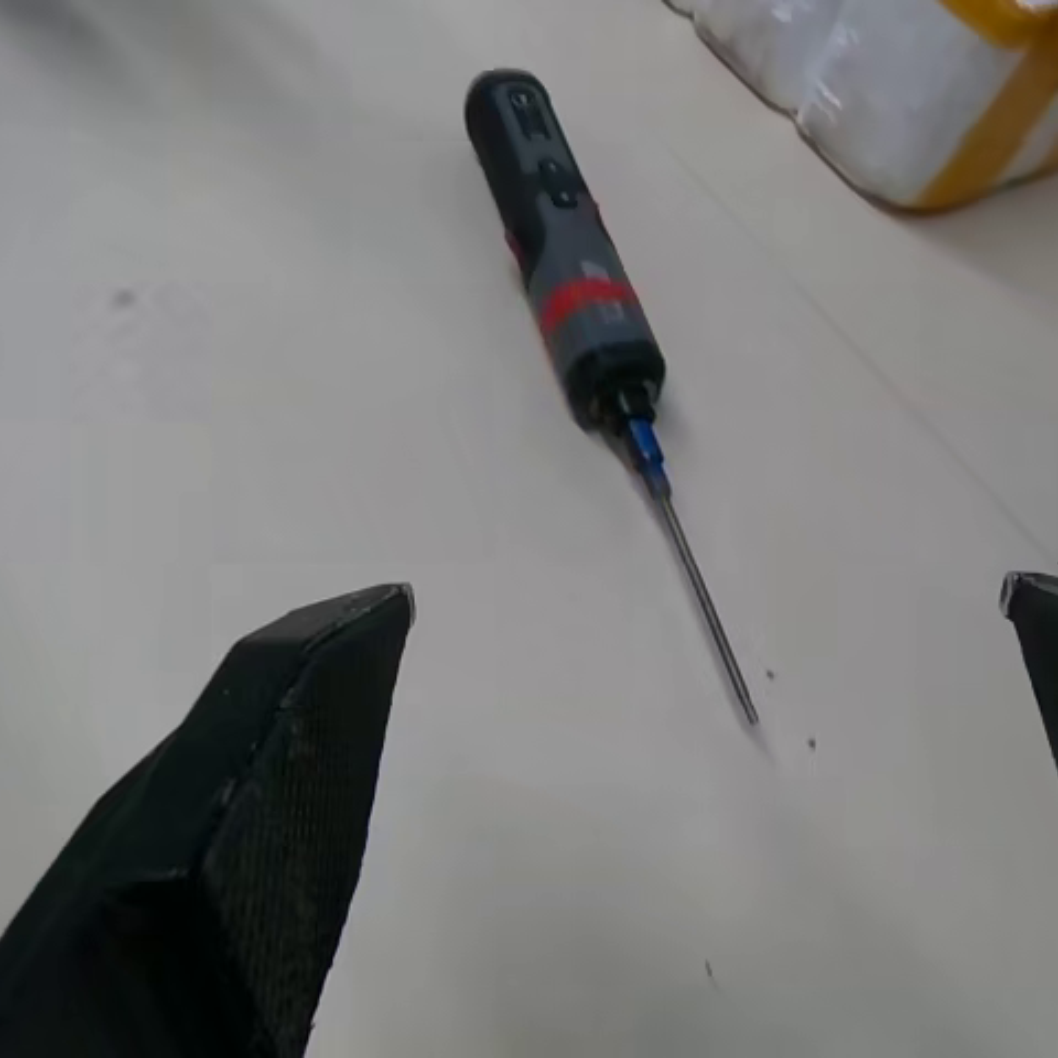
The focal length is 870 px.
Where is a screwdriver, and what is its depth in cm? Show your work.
Pixel: (602, 347)
Edges: (574, 417), (663, 380)
Apparent size = sqrt((663 - 574)^2 + (417 - 380)^2) = 96 px
Actual size ≈ 3.2 cm
Distance from the camera = focal length * actual size / apparent size = 870 * 3.2 / 96 = 29.0 cm
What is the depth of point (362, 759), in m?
0.086
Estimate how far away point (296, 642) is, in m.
0.077
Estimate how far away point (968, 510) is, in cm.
32.0
